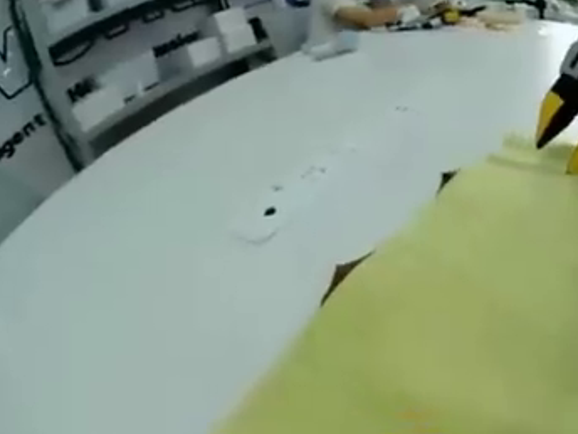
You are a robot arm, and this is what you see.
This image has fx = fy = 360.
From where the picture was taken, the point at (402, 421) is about 121 mm away.
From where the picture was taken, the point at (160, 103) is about 2250 mm away.
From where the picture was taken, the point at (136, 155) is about 586 mm away.
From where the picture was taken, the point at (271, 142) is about 415 mm away.
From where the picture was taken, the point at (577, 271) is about 150 mm away.
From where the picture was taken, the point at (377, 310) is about 172 mm away.
